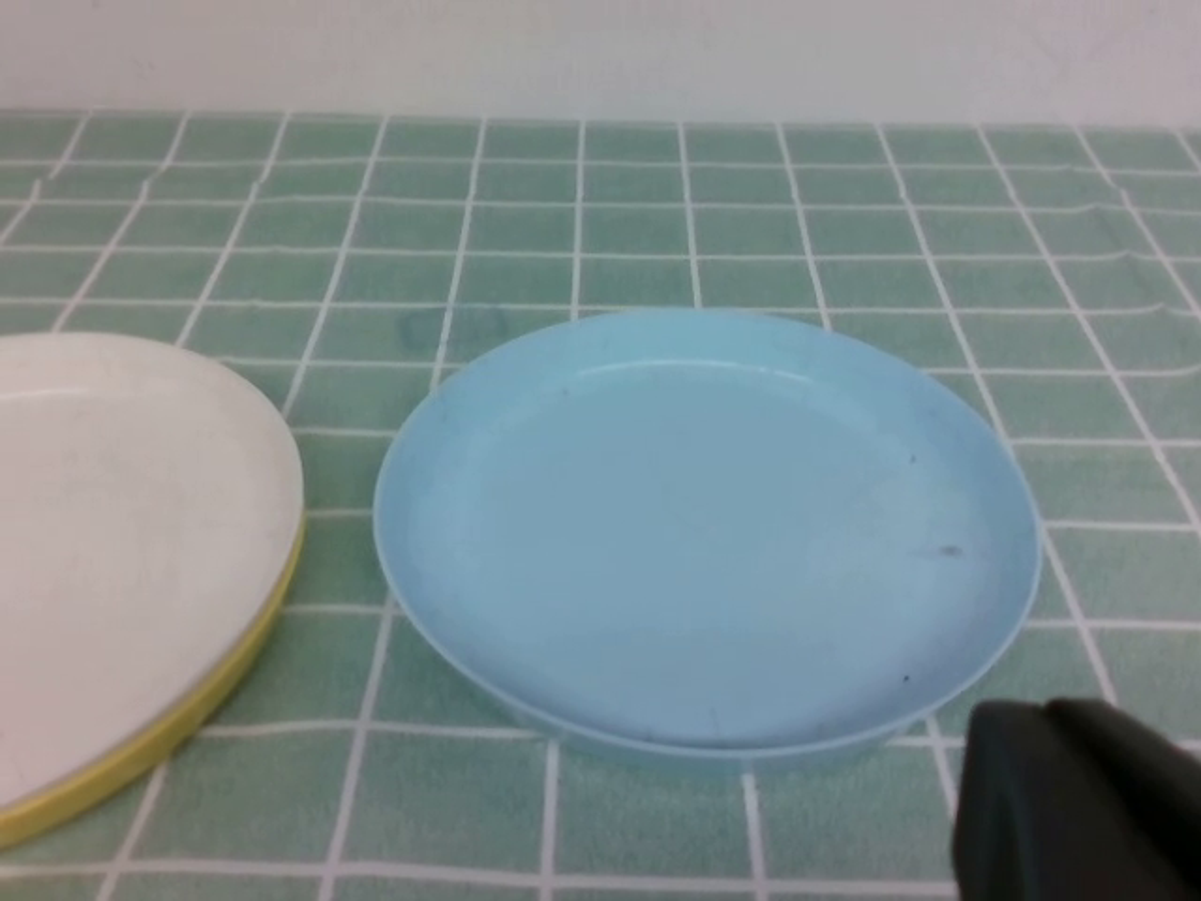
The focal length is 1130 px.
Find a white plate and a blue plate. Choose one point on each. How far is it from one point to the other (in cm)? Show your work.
White plate: pixel (113, 545), depth ≈ 33.3 cm
Blue plate: pixel (704, 528), depth ≈ 34.3 cm
Offset in the image plane ≈ 17.4 cm
Depth offset = 34.3 - 33.3 = 1.0 cm
Straight-line distance = sqrt(offset in the image plane^2 + depth offset^2) = sqrt(17.4^2 + 1.0^2) = 17.4 cm
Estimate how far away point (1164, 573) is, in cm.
33.3
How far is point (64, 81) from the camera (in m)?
0.53
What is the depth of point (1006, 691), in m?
0.30
